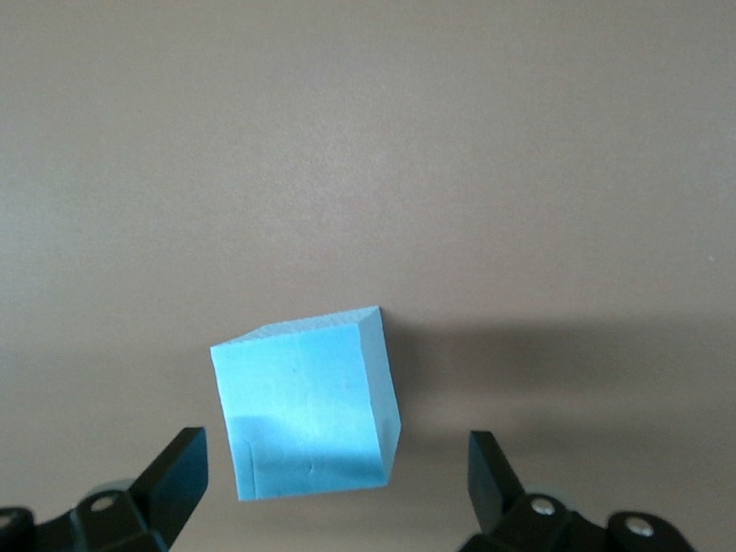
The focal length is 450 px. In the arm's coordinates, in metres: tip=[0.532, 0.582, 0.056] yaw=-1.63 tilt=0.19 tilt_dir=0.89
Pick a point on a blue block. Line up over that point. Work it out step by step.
Blue block: at (305, 404)
Where the gripper would land: (341, 439)
Offset right in the image ≈ -0.010 m
Offset up in the image ≈ 0.017 m
Image right, in the arm's axes = (cos(yaw), sin(yaw)) = (cos(-1.63), sin(-1.63)) = (-0.059, -0.998)
Image up, in the arm's axes = (-sin(yaw), cos(yaw)) = (0.998, -0.059)
Move = offset right × image right + offset up × image up = -0.010 × (-0.059, -0.998) + 0.017 × (0.998, -0.059) = (0.018, 0.009) m
Goal = tip + move = (0.532, 0.582) + (0.018, 0.009) = (0.550, 0.591) m
Distance to move = √(0.018² + 0.009²) = 0.02012 m
Lined up before moving (within 0.02 m)? 0.02012 ≥ 0.02, so no
